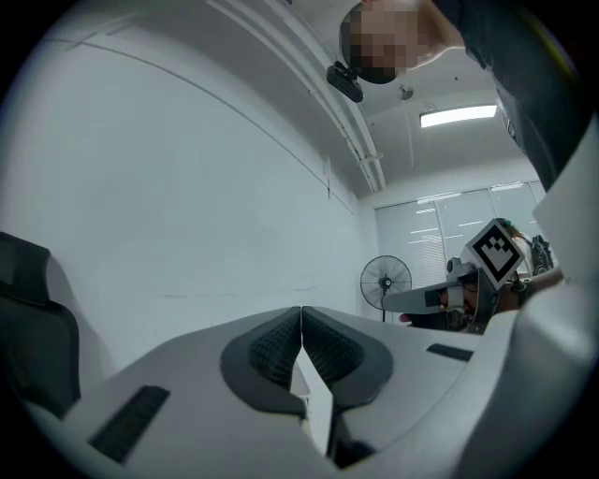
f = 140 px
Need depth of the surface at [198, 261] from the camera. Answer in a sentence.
The surface at [198, 261] appears at a camera distance of 49.7 cm.
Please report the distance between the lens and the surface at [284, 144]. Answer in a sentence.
Along the camera's viewing axis, the surface at [284, 144] is 101.7 cm out.
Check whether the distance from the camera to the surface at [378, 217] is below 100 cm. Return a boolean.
False
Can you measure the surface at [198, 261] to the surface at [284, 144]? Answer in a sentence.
distance from the surface at [198, 261] to the surface at [284, 144] is roughly 104.3 cm
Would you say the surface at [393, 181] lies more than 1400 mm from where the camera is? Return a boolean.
True
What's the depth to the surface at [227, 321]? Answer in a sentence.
The surface at [227, 321] has a depth from the camera of 54.6 cm.
